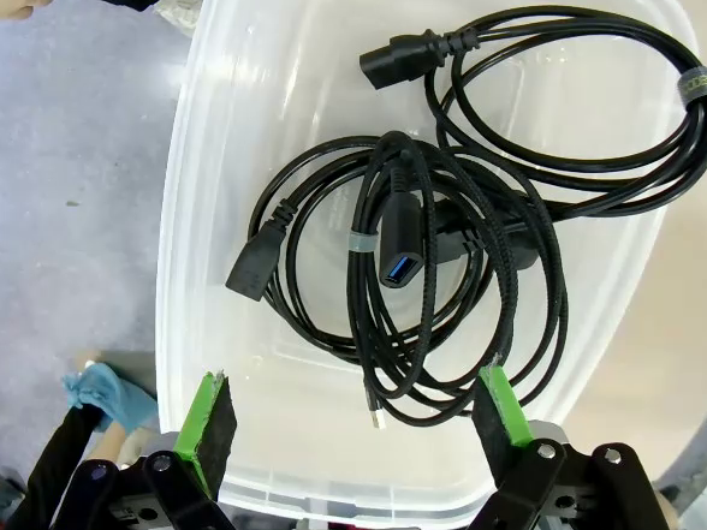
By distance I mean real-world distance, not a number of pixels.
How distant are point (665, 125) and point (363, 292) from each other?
6.78 inches

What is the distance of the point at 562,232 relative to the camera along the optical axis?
0.237 metres

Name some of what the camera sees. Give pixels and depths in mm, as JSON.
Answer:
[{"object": "bin", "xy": [212, 114], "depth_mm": 161}]

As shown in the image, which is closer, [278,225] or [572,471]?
[572,471]

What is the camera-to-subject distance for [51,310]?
131.4 centimetres

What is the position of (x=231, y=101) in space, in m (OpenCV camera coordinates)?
(-0.054, -0.072, 0.177)

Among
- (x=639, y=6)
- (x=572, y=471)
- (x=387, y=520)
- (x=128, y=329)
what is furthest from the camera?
(x=128, y=329)

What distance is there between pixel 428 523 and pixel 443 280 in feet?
0.530

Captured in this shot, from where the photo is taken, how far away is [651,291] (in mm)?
320

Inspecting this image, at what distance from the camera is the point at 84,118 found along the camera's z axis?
1.063 meters

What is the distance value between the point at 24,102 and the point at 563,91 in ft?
4.777

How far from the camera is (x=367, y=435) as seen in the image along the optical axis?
299 millimetres

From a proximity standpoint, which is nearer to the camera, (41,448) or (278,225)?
(278,225)

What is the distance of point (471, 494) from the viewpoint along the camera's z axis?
0.835 ft

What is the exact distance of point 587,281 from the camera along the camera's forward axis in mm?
208

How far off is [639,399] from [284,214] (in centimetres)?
39.6

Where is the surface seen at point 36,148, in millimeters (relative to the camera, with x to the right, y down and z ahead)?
(-999, -369, 1085)

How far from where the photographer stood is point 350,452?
0.931 feet
